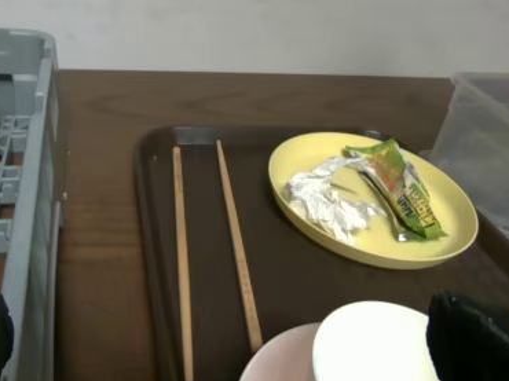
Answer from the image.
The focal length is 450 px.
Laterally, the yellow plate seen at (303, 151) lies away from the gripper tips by 88 millimetres to the right.
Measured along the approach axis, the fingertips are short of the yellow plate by 345 millimetres.
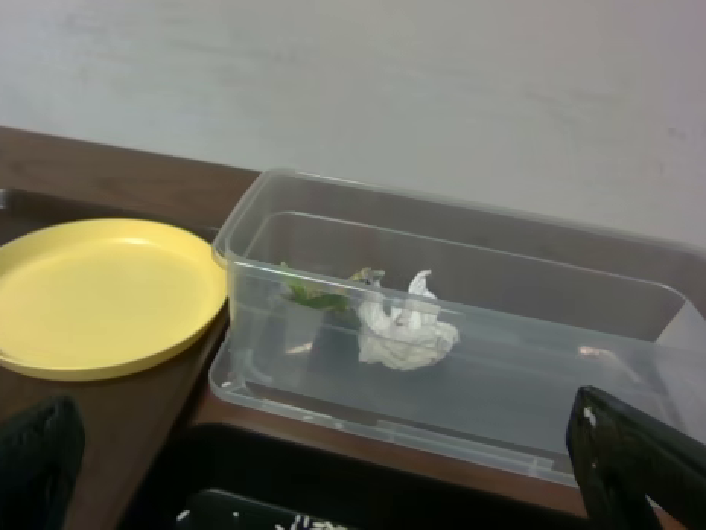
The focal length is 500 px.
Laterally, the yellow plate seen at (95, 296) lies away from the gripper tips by 168 millimetres to the left.
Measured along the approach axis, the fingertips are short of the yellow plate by 252 millimetres.
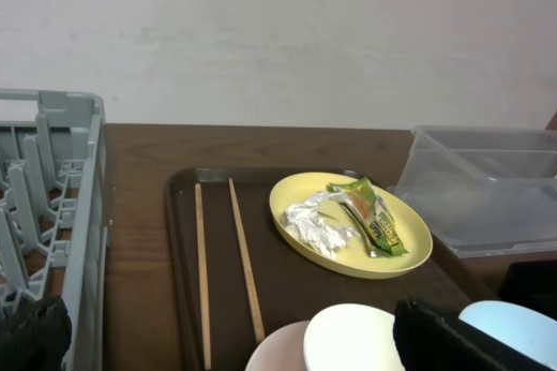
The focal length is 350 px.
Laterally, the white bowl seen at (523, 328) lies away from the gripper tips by 238 millimetres to the right.
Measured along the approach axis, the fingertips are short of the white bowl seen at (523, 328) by 132 millimetres.
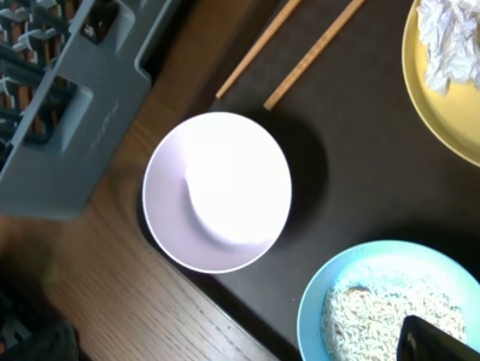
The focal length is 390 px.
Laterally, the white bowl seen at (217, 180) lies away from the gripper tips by 12 millimetres to the left.
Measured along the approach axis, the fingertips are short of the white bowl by 246 millimetres.
